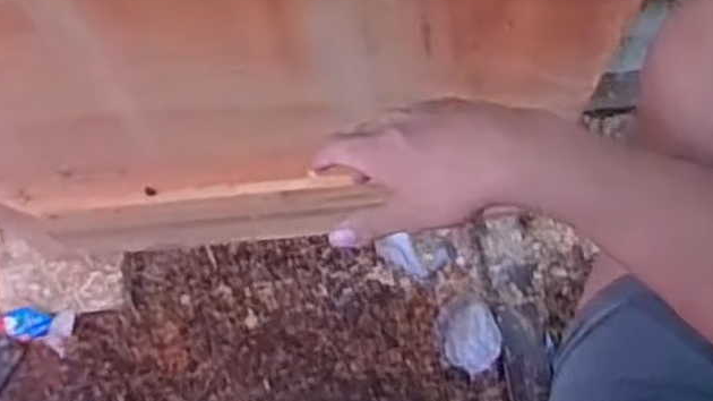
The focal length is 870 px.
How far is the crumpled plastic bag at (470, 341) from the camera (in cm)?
149.8
